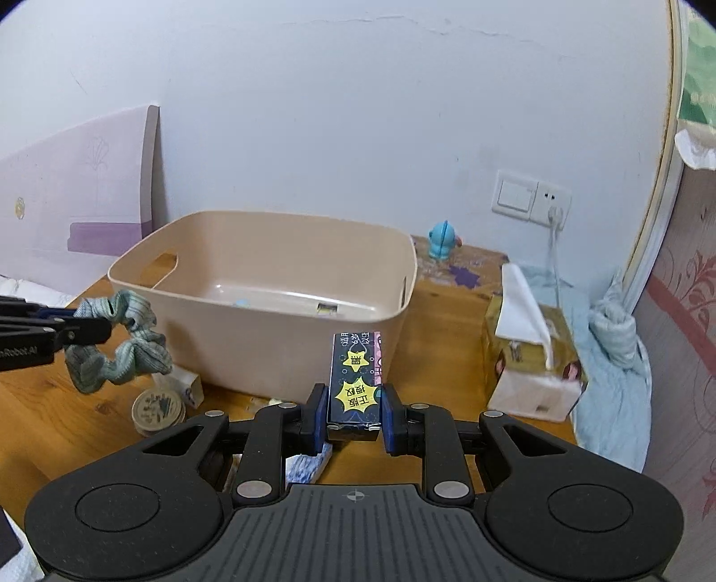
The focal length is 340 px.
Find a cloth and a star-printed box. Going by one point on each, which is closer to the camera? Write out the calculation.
Cloth: at (142, 354), depth ≈ 20.4 cm
Star-printed box: at (356, 374), depth ≈ 13.3 cm
Compare the depths: 13.3 < 20.4
Answer: star-printed box
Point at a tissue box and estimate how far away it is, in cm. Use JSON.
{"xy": [518, 383], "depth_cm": 28.4}
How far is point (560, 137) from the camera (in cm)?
50.7
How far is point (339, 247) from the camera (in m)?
0.411
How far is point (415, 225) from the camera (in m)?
0.673
